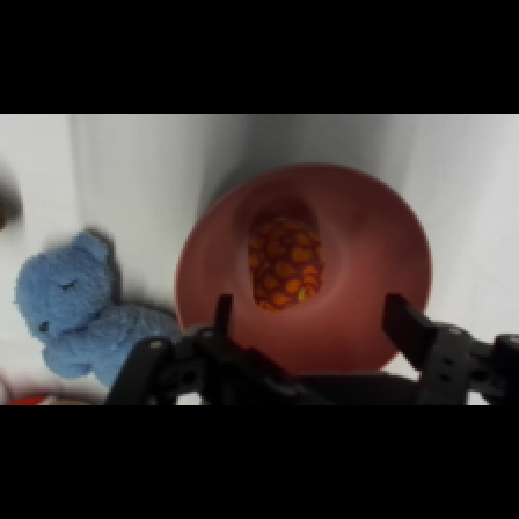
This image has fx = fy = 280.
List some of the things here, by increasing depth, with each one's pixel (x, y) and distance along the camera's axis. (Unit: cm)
- blue teddy bear: [63, 295]; 19.7 cm
- red object: [376, 246]; 22.0 cm

